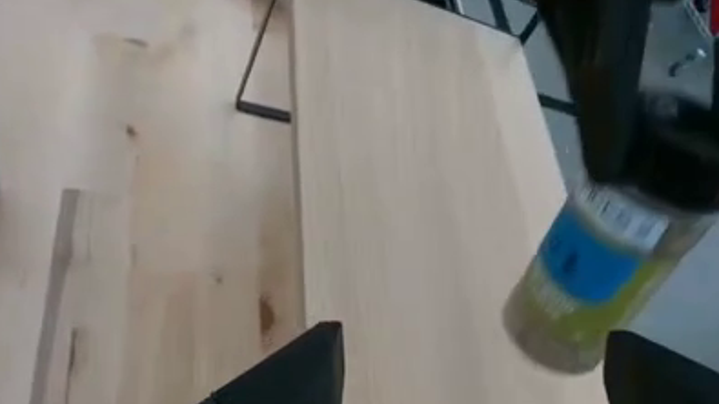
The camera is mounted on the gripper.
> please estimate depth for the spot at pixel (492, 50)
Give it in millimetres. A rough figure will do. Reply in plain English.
468 mm or so.
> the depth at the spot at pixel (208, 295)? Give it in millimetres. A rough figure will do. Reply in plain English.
About 419 mm from the camera.
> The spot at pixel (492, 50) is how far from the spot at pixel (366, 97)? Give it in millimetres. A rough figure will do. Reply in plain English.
Looks like 147 mm.
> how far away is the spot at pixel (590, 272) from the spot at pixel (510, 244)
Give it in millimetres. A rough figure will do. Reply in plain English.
roughly 167 mm
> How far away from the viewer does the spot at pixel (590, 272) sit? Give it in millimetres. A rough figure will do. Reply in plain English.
Around 188 mm.
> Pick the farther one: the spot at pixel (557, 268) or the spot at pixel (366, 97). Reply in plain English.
The more distant is the spot at pixel (366, 97).
